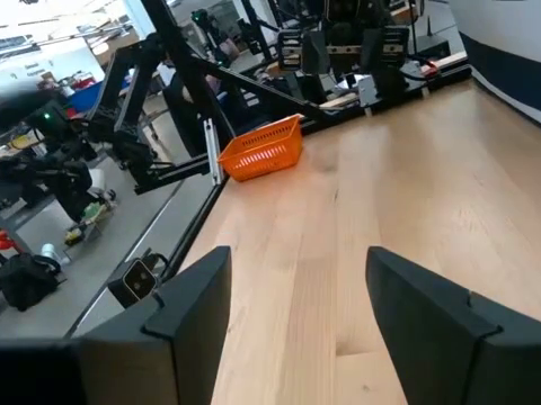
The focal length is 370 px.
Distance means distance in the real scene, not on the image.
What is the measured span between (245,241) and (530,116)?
396 millimetres

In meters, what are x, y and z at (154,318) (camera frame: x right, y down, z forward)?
(-0.020, 0.020, 0.064)

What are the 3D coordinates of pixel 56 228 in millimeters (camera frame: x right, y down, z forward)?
(-2116, 263, 3603)

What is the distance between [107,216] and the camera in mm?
3852

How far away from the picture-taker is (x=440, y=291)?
2.94 inches

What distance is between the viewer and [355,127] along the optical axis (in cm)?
70.0

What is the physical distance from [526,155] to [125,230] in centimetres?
337.6

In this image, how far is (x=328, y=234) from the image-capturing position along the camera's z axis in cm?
43.8

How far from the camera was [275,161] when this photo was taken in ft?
2.172

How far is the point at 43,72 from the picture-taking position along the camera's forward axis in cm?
458.0

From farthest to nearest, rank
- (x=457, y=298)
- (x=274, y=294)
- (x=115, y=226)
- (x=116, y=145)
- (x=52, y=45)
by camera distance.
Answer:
(x=52, y=45), (x=115, y=226), (x=116, y=145), (x=274, y=294), (x=457, y=298)

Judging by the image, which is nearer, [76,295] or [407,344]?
[407,344]

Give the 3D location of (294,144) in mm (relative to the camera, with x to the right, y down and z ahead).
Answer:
(44, -105, 662)

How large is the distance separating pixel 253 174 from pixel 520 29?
1.459 feet

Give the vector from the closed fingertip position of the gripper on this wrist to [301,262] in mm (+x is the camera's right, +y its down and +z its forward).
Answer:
(25, 50, 305)

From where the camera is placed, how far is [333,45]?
1.680 feet

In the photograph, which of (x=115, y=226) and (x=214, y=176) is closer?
(x=214, y=176)

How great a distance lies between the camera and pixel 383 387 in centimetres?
25.4

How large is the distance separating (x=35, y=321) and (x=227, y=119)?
101.92 inches

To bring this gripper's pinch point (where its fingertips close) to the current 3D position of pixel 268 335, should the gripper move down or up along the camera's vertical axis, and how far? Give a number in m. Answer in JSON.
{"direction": "down", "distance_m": 0.106}

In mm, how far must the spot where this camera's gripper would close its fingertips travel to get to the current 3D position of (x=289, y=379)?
219

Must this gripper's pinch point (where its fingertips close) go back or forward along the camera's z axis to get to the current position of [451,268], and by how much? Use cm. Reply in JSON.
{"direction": "forward", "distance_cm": 20.8}

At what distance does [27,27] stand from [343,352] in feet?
18.569

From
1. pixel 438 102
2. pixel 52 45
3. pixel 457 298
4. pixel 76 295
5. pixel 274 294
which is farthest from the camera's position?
pixel 52 45

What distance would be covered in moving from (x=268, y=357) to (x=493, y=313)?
0.924 ft

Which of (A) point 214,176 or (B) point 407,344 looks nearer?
(B) point 407,344

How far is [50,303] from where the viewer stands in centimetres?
272.8
